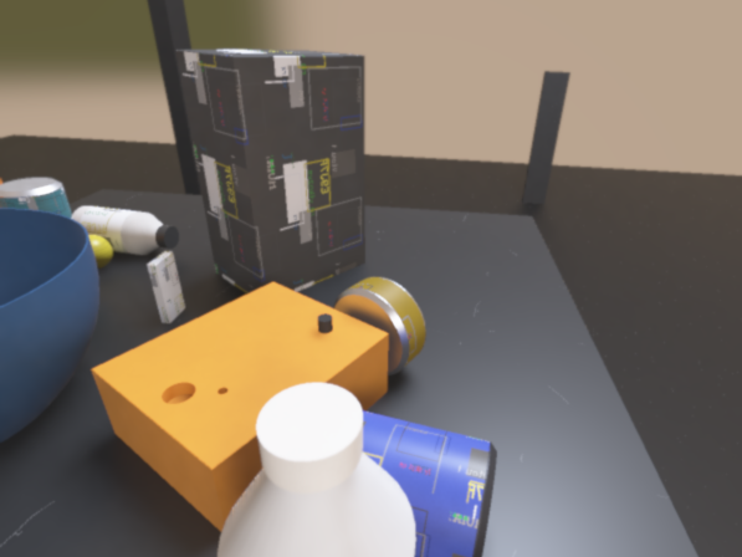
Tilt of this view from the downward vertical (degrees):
62
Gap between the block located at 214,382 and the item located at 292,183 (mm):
62
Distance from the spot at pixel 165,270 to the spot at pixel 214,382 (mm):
203
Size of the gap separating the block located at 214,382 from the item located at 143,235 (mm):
240
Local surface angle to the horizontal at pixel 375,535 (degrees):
60
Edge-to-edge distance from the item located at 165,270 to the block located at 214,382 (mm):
103
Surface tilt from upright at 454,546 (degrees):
21
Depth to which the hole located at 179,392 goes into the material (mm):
11
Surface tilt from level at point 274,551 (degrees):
60
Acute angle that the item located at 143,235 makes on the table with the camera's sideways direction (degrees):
15
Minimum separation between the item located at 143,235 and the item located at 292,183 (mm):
76
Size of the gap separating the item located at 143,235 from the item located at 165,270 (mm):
126
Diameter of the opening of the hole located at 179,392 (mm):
21
